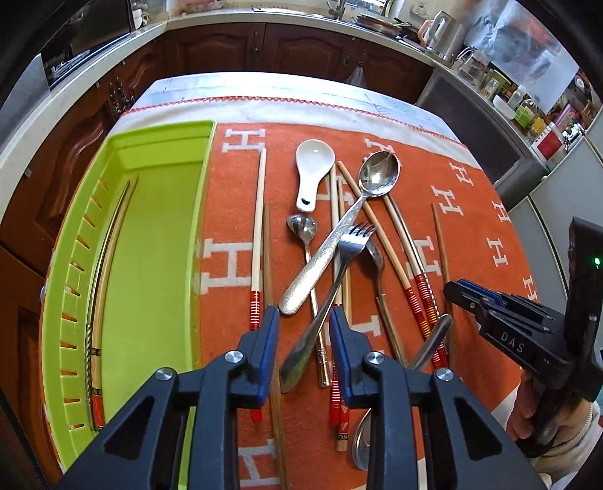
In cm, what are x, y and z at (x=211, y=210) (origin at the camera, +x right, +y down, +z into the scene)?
(-7.5, -3.9, 18.2)

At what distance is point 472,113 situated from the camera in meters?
0.55

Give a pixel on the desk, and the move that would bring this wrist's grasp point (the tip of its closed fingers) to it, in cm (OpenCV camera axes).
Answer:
(376, 108), offset (13.7, -30.1, 21.1)

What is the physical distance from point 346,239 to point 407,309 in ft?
0.26

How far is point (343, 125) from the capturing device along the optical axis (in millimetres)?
276

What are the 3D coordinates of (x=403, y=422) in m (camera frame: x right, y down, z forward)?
(0.027, 0.044, 0.046)

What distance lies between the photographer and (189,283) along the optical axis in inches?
4.28

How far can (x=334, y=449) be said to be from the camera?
0.12 meters

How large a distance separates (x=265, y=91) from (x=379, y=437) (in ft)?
1.32

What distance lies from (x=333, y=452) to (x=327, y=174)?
245mm

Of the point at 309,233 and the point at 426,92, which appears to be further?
the point at 426,92

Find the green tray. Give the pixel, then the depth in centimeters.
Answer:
(150, 241), 15.7 centimeters

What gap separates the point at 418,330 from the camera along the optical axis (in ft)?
0.56

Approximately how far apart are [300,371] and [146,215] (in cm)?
17.5

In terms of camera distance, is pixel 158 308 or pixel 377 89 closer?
pixel 158 308

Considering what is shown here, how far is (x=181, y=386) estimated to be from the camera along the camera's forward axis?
65 millimetres

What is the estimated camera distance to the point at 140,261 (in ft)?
0.49

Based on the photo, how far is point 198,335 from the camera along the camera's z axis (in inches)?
5.24

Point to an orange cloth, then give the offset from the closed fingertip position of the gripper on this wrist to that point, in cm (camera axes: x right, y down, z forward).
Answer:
(470, 233), offset (22.2, -6.4, 11.2)

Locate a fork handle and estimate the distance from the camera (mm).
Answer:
[301, 350], 144 mm

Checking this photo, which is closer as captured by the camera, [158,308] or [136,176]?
[158,308]
